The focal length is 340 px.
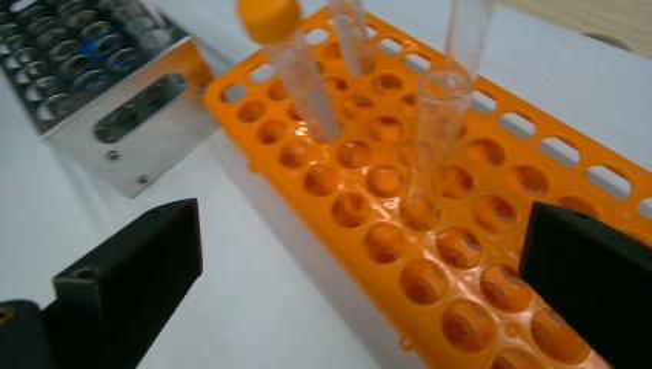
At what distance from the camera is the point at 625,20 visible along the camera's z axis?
27.4 cm

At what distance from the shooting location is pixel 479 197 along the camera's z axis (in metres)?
0.15

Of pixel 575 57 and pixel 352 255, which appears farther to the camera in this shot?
pixel 575 57

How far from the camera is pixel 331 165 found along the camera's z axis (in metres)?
0.17

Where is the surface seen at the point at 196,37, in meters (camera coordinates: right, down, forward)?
(-0.128, -0.145, 0.329)

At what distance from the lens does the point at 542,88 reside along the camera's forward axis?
0.23 meters

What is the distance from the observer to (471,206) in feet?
0.49

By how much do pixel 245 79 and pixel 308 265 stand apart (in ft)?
0.40

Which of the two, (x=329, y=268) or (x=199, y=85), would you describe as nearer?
(x=329, y=268)

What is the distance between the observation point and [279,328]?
0.18 meters

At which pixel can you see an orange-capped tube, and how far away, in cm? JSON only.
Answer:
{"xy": [288, 63], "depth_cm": 12.5}

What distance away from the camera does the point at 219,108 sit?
0.20 meters

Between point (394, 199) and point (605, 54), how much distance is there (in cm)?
20.7

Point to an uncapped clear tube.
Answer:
(431,129)

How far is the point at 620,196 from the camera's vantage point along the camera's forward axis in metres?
0.18

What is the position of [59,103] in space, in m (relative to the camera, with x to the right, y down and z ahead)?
(-0.155, -0.047, 0.193)

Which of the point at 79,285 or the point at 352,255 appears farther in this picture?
the point at 352,255

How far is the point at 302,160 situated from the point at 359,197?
0.129ft

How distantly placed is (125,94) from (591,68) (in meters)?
0.31
